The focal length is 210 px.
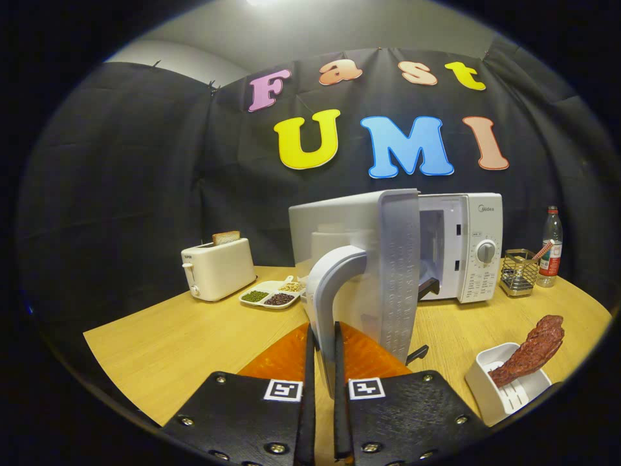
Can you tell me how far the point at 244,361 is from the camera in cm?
25.1

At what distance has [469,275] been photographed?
285mm

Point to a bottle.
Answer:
[550,246]

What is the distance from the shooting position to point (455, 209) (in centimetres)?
28.8

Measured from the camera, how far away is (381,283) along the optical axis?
11.1cm

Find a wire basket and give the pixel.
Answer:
(518, 272)

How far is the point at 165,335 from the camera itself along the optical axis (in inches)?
11.99

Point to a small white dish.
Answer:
(505, 392)

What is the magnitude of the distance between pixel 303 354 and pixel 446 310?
1.148 ft

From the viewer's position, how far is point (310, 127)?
0.816 metres

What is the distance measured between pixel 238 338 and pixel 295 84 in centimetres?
122.2

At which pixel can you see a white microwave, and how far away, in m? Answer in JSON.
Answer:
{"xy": [474, 250], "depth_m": 0.276}

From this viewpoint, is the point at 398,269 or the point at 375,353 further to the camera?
the point at 398,269

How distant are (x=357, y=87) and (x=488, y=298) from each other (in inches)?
40.38

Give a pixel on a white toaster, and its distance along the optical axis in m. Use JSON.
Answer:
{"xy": [218, 268], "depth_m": 0.533}

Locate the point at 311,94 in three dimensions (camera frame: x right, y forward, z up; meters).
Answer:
(-0.011, 0.814, 0.763)

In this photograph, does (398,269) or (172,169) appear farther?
(172,169)

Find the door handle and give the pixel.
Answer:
[336,284]

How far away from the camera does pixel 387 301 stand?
0.372 ft

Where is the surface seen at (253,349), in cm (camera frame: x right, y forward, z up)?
(-9.6, 28.6, -21.3)

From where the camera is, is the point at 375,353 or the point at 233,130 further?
the point at 233,130

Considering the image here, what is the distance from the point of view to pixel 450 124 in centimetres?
61.2

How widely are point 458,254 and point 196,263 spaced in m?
0.597
